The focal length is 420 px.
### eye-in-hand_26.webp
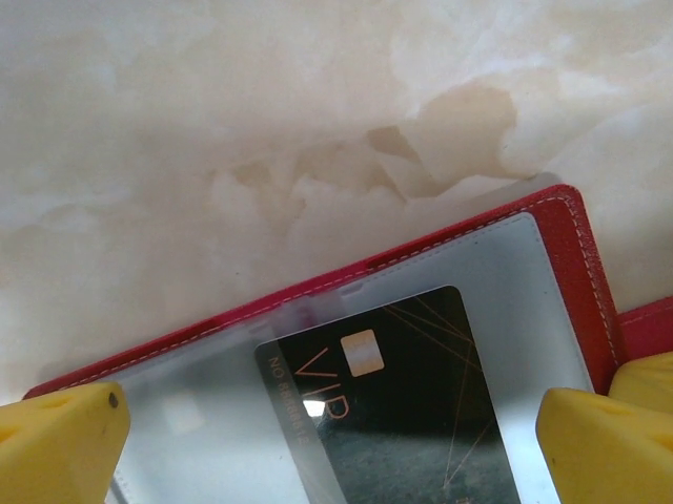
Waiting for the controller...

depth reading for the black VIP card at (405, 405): 10.8 centimetres
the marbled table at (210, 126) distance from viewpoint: 10.8 centimetres
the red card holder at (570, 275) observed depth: 10.9 centimetres
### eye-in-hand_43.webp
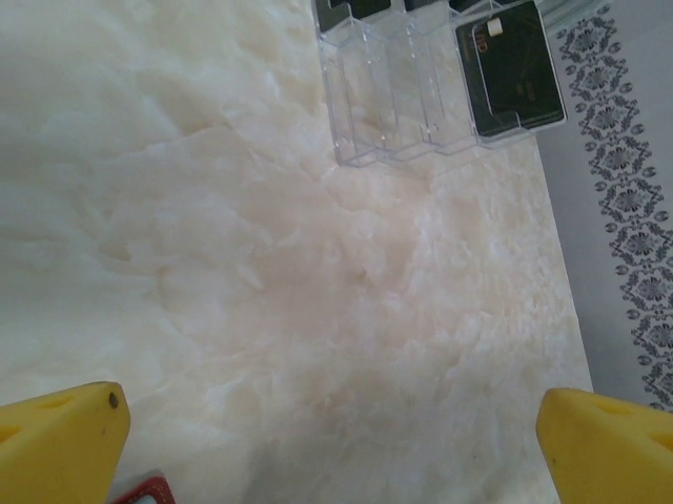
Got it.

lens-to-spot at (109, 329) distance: 17.6 centimetres
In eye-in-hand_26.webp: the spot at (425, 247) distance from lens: 10.9 centimetres
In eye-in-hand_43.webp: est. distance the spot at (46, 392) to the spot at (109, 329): 3.2 centimetres
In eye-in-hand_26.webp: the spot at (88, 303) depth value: 11.4 centimetres
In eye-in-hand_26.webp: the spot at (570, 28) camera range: 10.5 centimetres
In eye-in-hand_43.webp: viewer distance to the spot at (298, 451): 22.3 centimetres
